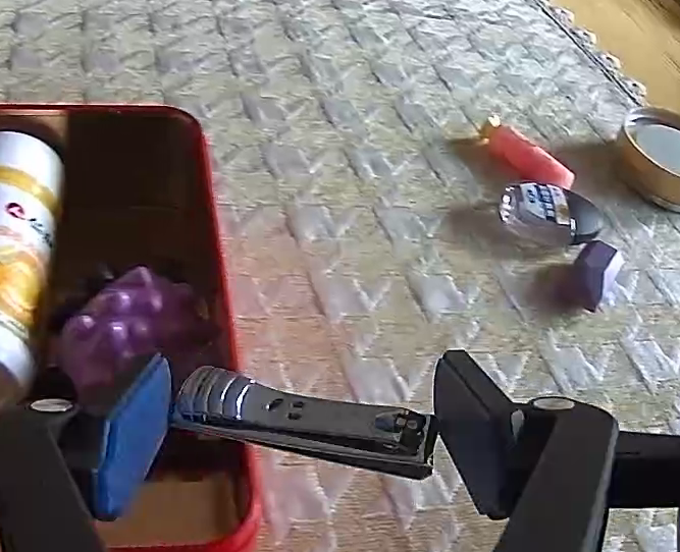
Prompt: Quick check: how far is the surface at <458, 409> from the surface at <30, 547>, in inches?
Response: around 3.2 inches

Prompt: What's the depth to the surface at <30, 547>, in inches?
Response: around 2.6 inches

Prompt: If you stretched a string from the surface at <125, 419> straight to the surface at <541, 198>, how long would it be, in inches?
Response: around 11.4 inches

